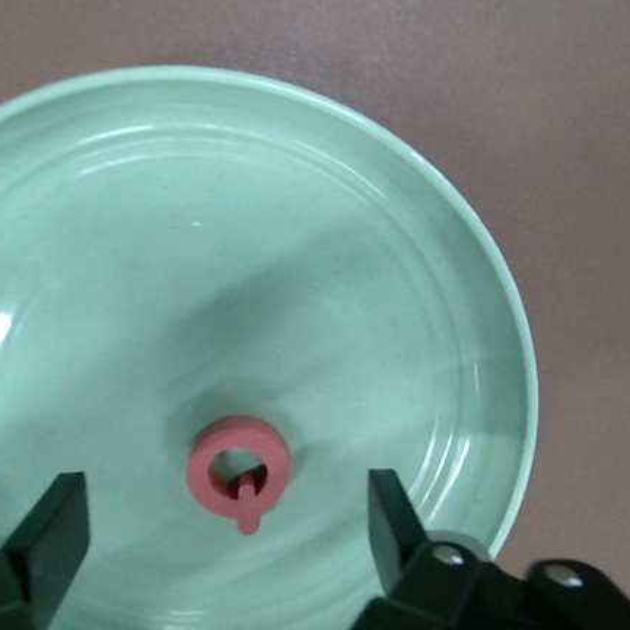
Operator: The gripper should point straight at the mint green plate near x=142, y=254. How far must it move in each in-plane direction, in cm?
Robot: Approximately 2.5 centimeters to the left and 6.7 centimeters up.
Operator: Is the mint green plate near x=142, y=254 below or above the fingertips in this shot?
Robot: The mint green plate near x=142, y=254 appears above the fingertips in the shot.
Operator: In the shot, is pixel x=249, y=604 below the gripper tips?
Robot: Yes.
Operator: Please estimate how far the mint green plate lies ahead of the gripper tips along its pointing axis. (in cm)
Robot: The mint green plate is 1.1 centimeters ahead.
